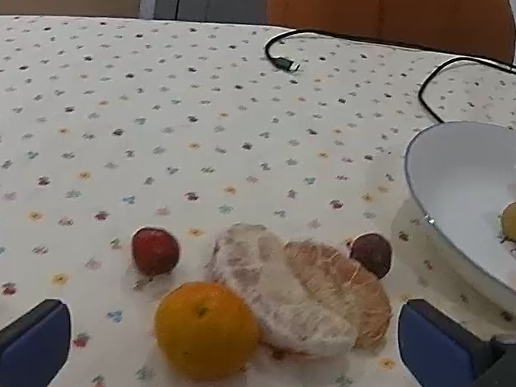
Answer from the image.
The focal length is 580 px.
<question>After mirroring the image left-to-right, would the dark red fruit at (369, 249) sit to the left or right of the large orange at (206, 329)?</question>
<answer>left</answer>
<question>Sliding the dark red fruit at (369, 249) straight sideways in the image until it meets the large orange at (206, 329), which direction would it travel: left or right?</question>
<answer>left</answer>
